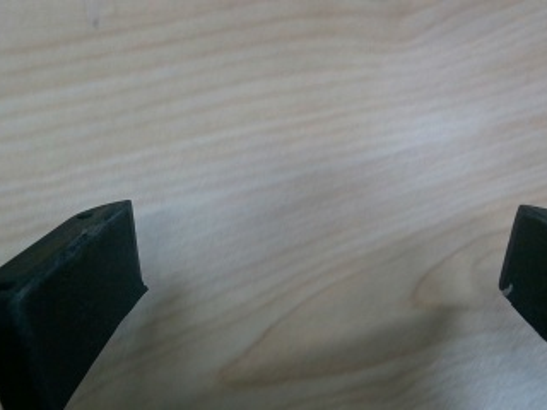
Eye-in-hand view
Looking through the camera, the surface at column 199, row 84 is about 13.8 cm away.
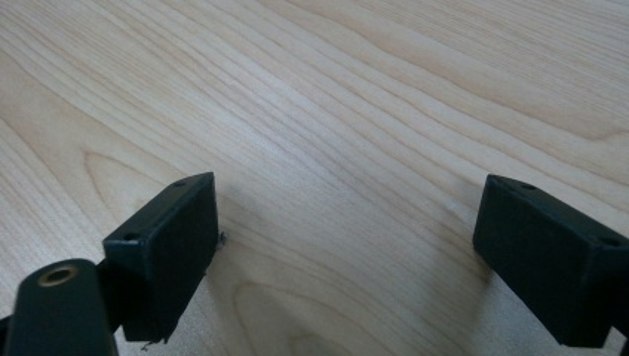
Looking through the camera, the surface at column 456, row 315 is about 9.4 cm away.
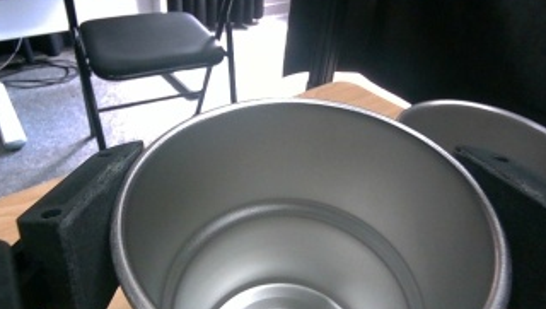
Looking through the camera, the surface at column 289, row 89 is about 182.9 cm away.
